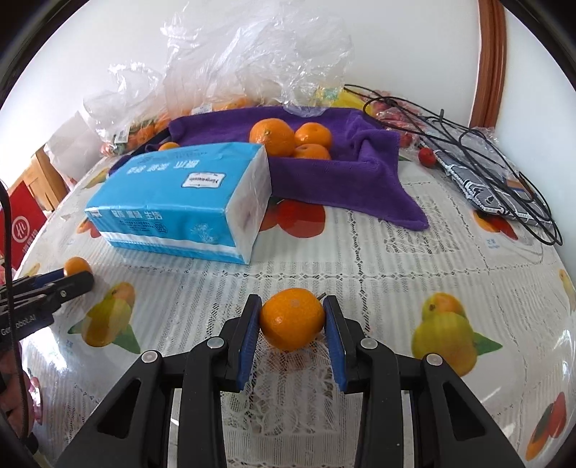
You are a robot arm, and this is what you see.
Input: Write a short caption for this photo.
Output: A black gripper holds an orange fruit above a table with a fruit-patterned covering.
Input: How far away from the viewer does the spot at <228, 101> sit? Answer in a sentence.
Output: It's 0.334 m away.
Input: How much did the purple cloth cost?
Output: Can't tell from the photo.
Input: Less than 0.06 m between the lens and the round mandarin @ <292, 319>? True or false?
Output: False
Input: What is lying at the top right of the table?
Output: A bundle of black cable.
